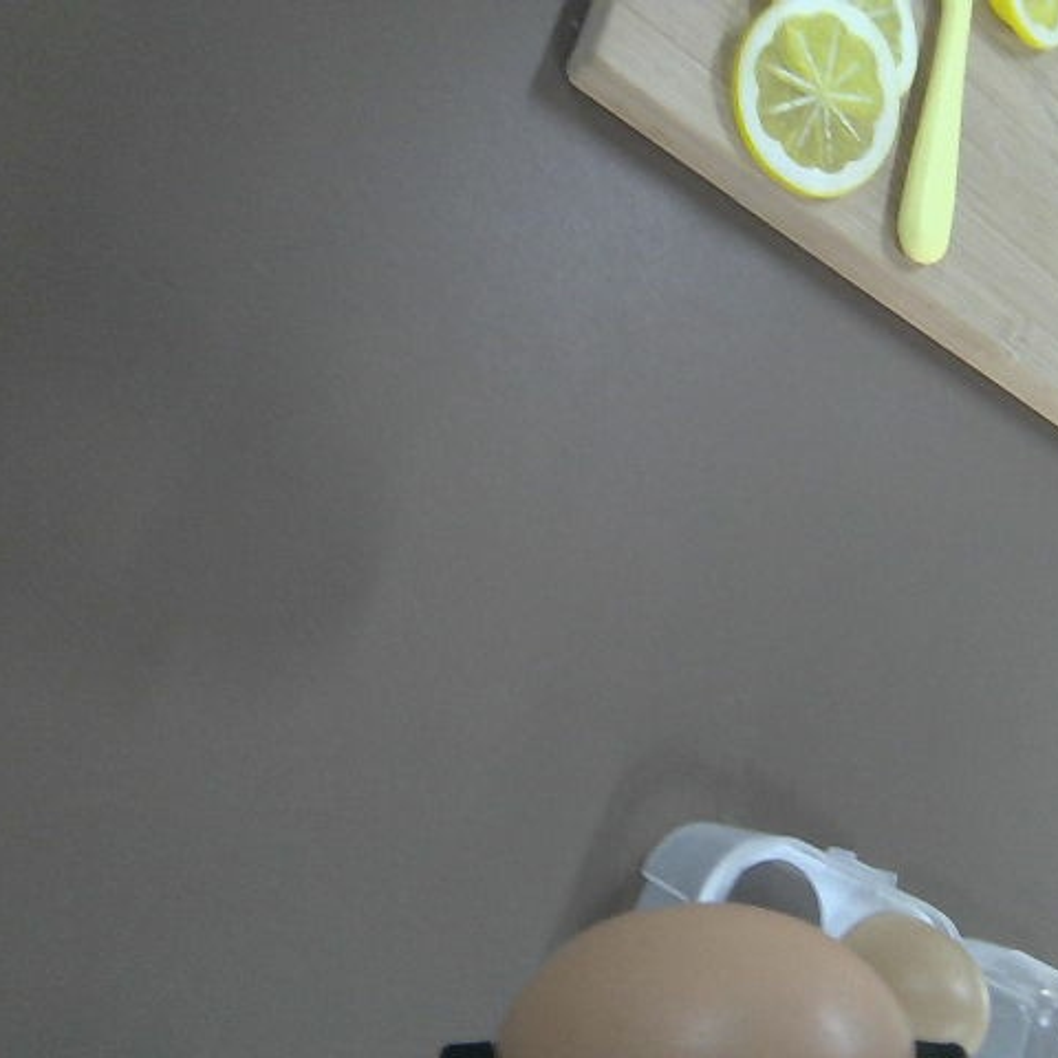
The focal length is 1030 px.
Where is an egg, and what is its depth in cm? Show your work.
Pixel: (695, 979)
Edges: (534, 980), (878, 980)
Size in pixels = 878 − 534 = 344 px
Real size ≈ 5.4 cm
Distance = focal length × real size / size in pixels = 1030 × 5.4 / 344 = 16.2 cm
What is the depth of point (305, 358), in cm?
24.8
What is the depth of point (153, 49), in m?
0.23
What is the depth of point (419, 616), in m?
0.26
